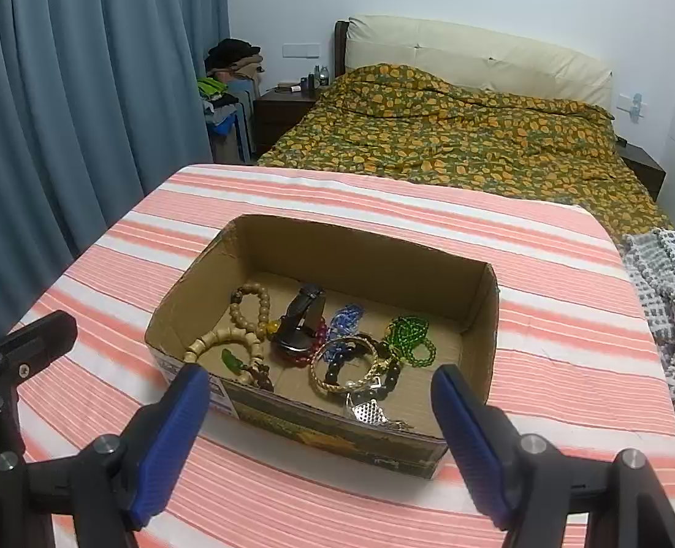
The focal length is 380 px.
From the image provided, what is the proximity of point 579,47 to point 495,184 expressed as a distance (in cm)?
139.4

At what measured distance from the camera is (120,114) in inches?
55.19

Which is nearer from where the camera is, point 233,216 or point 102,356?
point 102,356

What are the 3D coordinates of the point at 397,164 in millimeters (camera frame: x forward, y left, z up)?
(1404, -235, 421)

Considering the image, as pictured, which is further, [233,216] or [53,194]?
[53,194]

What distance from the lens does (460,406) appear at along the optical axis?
0.102 m

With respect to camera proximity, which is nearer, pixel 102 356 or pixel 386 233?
pixel 102 356

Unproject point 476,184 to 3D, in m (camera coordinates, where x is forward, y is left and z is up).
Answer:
(1.306, -0.517, 0.327)

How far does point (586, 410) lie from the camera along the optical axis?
321mm

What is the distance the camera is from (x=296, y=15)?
2029 millimetres

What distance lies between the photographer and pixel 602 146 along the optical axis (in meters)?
1.587

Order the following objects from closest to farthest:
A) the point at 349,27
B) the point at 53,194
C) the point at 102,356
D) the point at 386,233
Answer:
the point at 102,356
the point at 386,233
the point at 53,194
the point at 349,27

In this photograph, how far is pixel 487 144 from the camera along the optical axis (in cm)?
162.4

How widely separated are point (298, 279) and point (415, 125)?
61.53 inches

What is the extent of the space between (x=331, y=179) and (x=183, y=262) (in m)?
0.317

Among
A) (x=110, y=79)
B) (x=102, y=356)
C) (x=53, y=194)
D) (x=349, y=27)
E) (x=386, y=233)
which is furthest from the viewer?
(x=349, y=27)

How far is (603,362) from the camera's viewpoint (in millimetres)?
365

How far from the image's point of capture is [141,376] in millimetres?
359

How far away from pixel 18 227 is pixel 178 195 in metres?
0.943

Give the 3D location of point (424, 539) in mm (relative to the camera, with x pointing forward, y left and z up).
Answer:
(246, -74, -216)

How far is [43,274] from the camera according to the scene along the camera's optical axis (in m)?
1.169

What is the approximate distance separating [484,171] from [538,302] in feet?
3.589

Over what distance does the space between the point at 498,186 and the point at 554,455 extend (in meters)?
1.402
